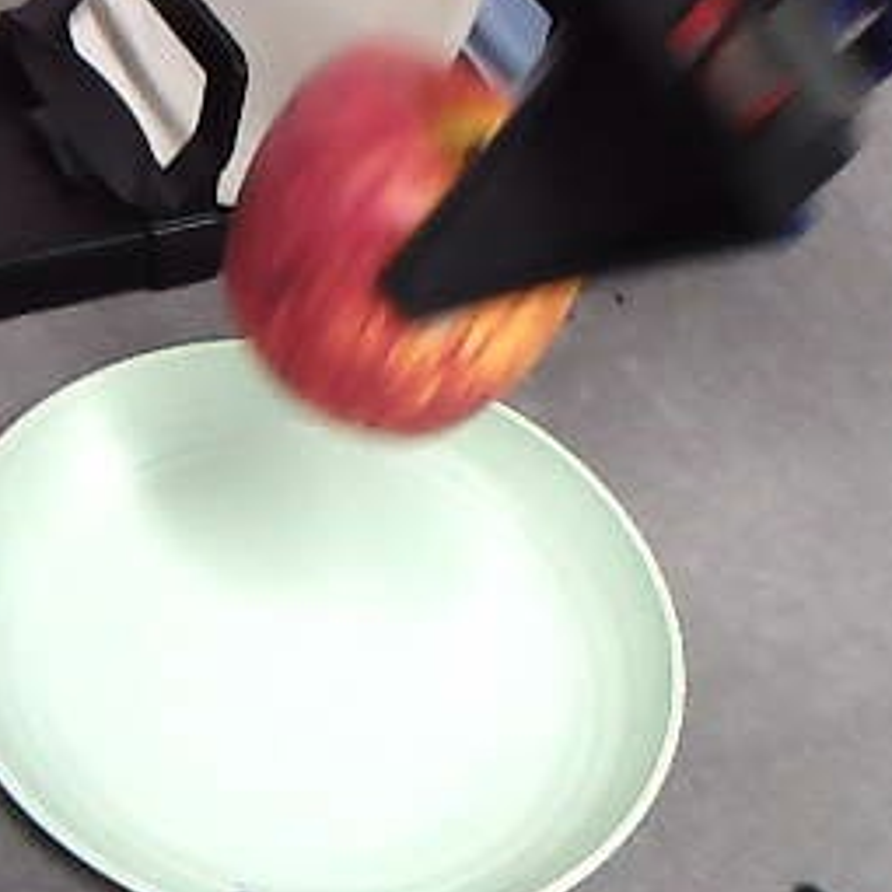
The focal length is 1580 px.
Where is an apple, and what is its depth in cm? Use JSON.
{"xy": [376, 134], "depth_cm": 29.6}
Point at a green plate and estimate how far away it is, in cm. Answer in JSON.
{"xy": [274, 655], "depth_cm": 43.4}
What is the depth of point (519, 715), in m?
0.441
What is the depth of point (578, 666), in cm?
45.3
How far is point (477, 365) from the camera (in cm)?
31.5
